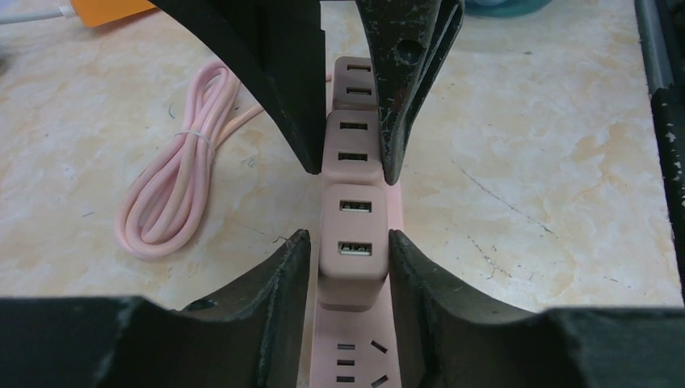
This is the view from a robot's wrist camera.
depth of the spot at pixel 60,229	239 millimeters
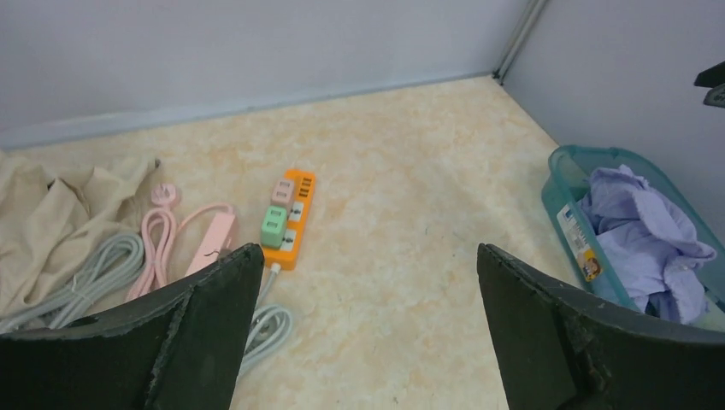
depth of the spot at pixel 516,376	110 millimeters
